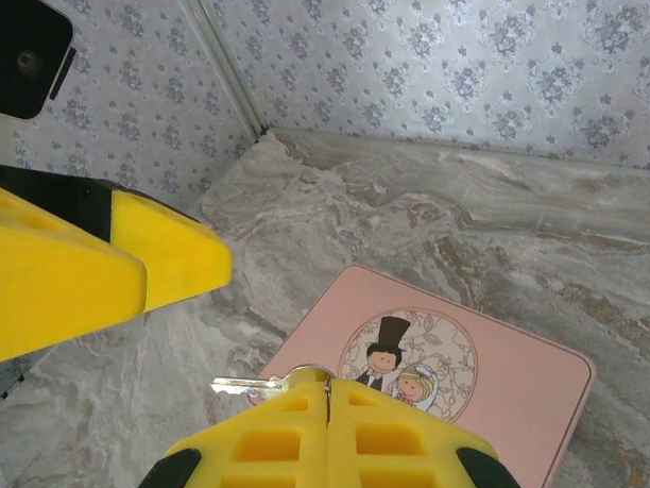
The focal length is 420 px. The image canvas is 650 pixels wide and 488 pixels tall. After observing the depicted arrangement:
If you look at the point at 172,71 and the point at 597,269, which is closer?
the point at 597,269

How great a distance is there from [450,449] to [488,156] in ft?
1.997

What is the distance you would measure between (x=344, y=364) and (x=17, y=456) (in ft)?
1.539

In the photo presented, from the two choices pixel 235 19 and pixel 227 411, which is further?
pixel 235 19

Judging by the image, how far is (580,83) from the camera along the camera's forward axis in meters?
0.479

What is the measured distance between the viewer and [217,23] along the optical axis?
77.7cm

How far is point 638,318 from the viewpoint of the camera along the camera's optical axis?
39.4cm

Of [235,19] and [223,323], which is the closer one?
[223,323]

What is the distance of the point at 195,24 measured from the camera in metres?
0.767

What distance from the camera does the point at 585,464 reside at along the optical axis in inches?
13.17

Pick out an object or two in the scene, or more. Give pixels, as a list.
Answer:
- small silver key [260,385]

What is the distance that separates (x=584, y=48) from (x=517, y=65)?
0.074 m

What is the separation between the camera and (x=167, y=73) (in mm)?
754

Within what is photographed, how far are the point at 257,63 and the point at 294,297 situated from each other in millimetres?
498

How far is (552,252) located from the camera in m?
0.470

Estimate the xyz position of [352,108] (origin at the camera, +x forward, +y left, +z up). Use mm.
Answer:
(739, -48, 240)

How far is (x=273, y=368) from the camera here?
1.283 feet

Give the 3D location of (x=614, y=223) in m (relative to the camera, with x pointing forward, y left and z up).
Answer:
(0.469, -0.330, 0.023)
